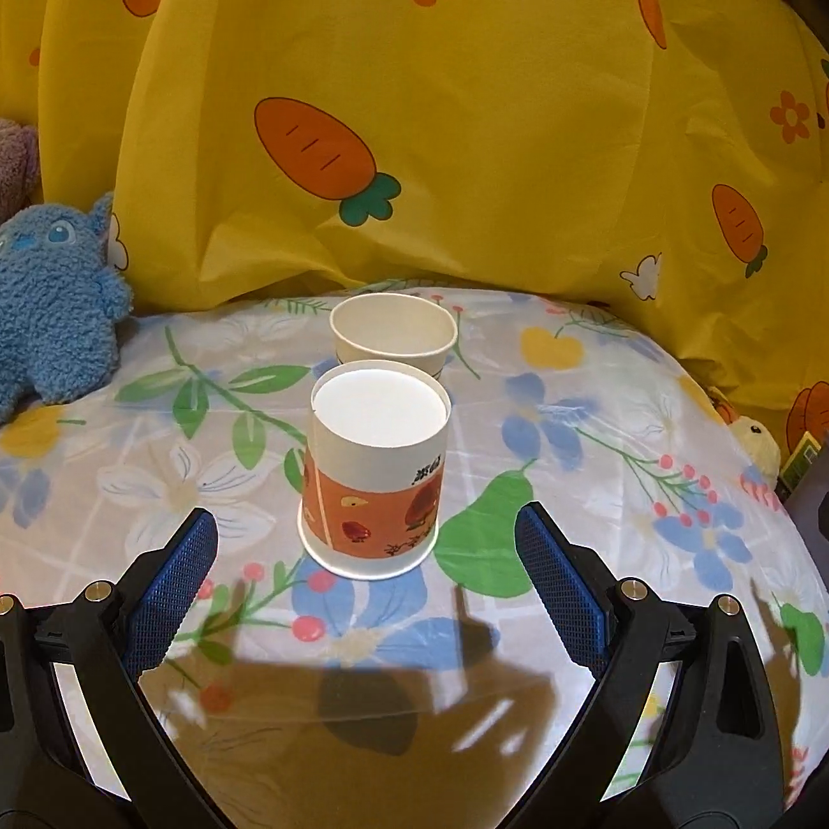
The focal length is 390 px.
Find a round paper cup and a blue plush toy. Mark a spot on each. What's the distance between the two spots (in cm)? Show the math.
Round paper cup: at (372, 476), depth ≈ 13.4 cm
Blue plush toy: at (50, 309), depth ≈ 21.7 cm
Offset in the image plane ≈ 26.2 cm
Depth offset = 21.7 − 13.4 = 8.3 cm
Straight-line distance = √(offset in the image plane² + depth offset²) = √(26.2² + 8.3²) = 27.5 cm
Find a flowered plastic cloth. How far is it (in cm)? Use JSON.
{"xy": [315, 697], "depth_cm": 12.2}
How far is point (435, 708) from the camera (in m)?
0.12
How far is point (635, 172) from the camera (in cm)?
22.8
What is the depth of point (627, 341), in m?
0.34
